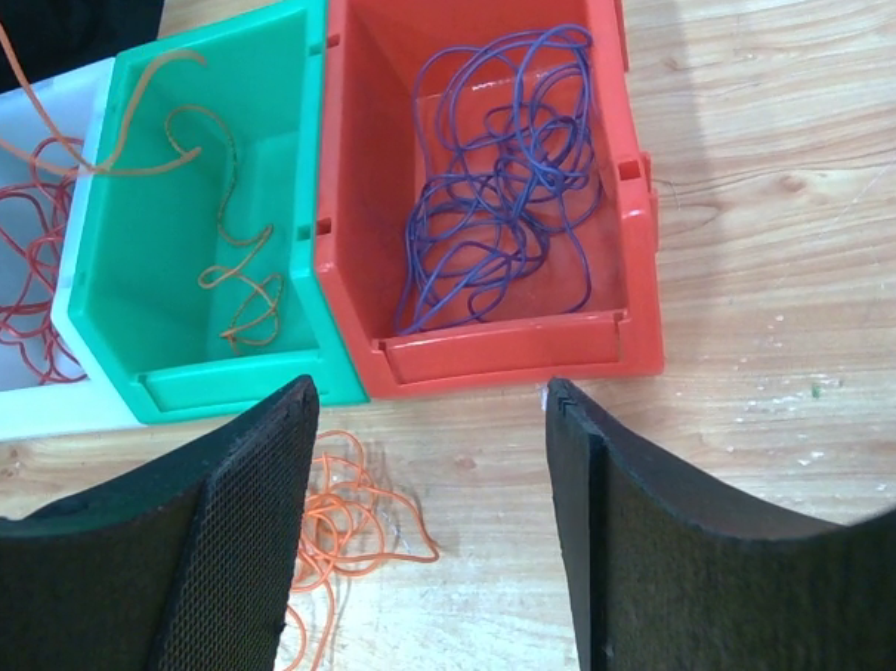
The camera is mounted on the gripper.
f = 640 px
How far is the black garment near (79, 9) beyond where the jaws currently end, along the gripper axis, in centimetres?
That'd be 35.7 cm.

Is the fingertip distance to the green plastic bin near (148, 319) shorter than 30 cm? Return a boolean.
true

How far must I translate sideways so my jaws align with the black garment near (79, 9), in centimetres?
Close to 25.7 cm to the left.

